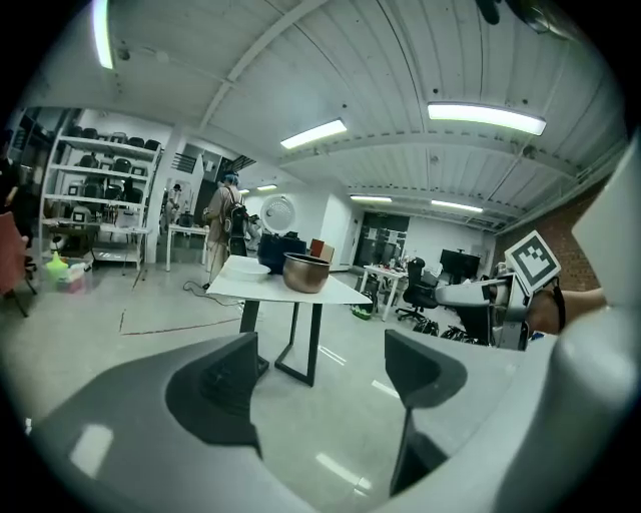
What's the distance to pixel (413, 269) from the camera position (metres)?
approx. 2.36m
What's the depth of pixel (312, 217) in this frame (metres)?
approx. 4.36m
Compare the depth of pixel (324, 327) and pixel (322, 218). Which is farther?
pixel (322, 218)
Which one's nearer, pixel (208, 217) or pixel (420, 186)?
pixel (208, 217)
Can you tell how far pixel (266, 318) is from the camera (metres)?
approx. 1.63m
